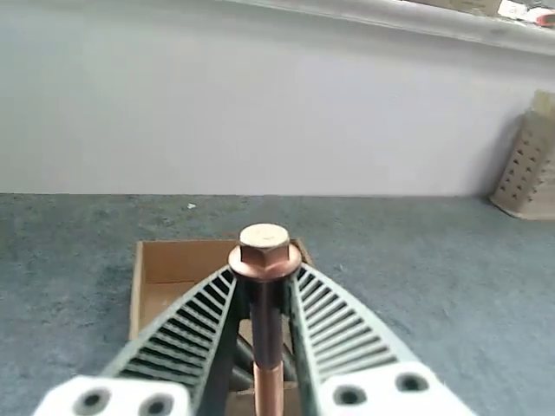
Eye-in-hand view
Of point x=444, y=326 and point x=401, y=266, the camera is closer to point x=444, y=326.
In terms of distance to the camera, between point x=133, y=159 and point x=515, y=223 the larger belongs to point x=515, y=223.
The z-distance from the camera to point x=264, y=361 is 12.9 centimetres.
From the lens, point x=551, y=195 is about 59.7 centimetres away.
